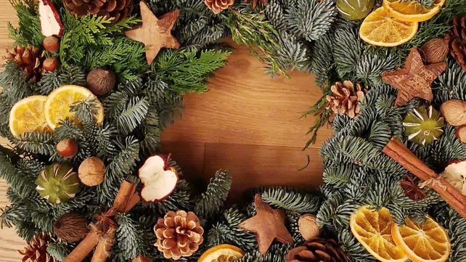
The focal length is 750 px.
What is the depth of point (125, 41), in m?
0.671
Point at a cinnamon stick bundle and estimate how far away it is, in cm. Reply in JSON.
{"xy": [437, 183], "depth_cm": 64.9}
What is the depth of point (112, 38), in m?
0.672
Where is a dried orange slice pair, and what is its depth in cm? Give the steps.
Location: (400, 238)
Endpoints: (350, 223), (449, 252)
Apparent span = sqrt((449 - 350)^2 + (252 - 223)^2) = 103 px
Real span ≈ 9.0 cm
Distance from the camera = focal length * real span / apparent span = 750 * 9.0 / 103 = 65.5 cm
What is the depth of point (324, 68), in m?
0.693
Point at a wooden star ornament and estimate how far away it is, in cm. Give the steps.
Location: (413, 78)
Endpoints: (395, 88), (444, 63)
Apparent span = sqrt((444 - 395)^2 + (88 - 63)^2) = 55 px
Real span ≈ 4.7 cm
Distance from the camera = focal length * real span / apparent span = 750 * 4.7 / 55 = 64.1 cm
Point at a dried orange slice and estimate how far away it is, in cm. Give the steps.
Location: (414, 6)
Endpoints: (385, 9), (444, 1)
Apparent span = sqrt((444 - 385)^2 + (9 - 1)^2) = 60 px
Real span ≈ 5.1 cm
Distance from the camera = focal length * real span / apparent span = 750 * 5.1 / 60 = 63.7 cm
